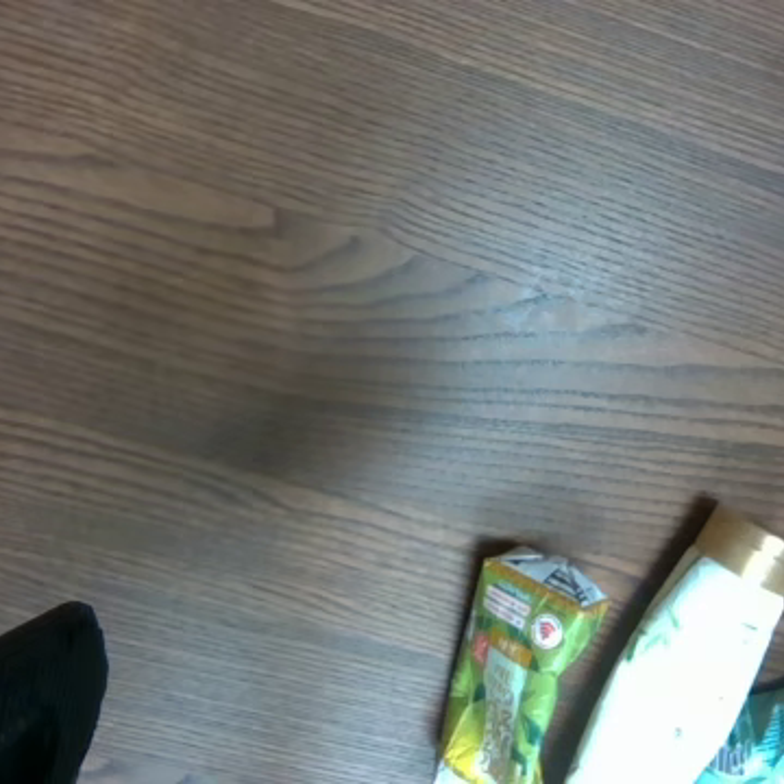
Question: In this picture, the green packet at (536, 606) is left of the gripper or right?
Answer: right

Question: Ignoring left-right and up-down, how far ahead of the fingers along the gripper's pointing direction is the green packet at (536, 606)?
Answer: around 16.8 cm

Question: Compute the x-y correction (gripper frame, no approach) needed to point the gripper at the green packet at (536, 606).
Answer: 3.2 cm to the right; 14.8 cm down

